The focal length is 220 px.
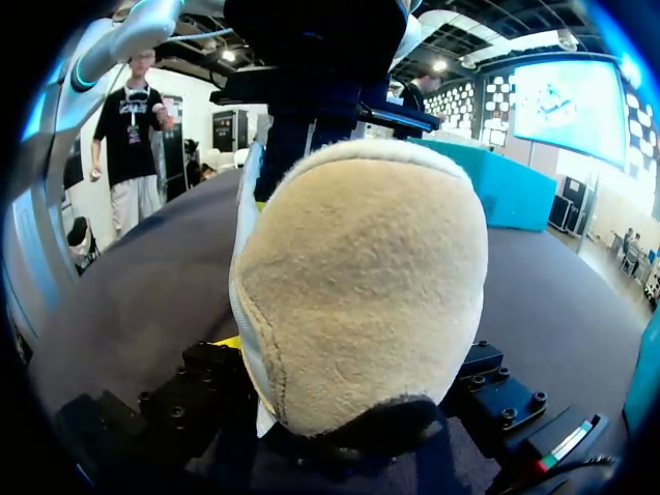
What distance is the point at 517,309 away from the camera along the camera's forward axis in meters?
0.150

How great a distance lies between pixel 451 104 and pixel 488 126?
1.527m

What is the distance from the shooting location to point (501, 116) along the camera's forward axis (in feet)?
10.937

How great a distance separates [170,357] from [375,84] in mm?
211

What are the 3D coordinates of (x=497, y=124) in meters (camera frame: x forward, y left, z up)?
(3.559, -4.077, 3.121)

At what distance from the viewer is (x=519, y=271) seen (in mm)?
207

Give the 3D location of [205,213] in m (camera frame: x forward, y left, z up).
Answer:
(0.342, 0.223, 0.061)

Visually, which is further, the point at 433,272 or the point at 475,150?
the point at 475,150

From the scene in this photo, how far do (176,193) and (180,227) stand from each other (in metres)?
2.744

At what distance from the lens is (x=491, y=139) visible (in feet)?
12.765

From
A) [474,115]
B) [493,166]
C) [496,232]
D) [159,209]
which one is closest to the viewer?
[493,166]

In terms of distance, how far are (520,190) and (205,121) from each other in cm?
488.9

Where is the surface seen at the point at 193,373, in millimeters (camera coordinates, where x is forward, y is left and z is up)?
(56, 49, -44)

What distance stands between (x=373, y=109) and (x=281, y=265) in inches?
3.93

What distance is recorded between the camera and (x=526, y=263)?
0.224m

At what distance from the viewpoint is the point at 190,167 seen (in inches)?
103.98

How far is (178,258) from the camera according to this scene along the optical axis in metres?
0.216

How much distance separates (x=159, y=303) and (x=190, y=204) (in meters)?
0.324

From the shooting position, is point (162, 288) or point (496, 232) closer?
point (162, 288)

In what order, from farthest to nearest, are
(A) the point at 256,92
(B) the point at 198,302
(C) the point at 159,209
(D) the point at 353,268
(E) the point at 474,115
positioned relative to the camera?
(E) the point at 474,115, (C) the point at 159,209, (B) the point at 198,302, (A) the point at 256,92, (D) the point at 353,268

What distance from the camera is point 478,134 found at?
4.231 metres

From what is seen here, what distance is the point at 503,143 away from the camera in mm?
3611
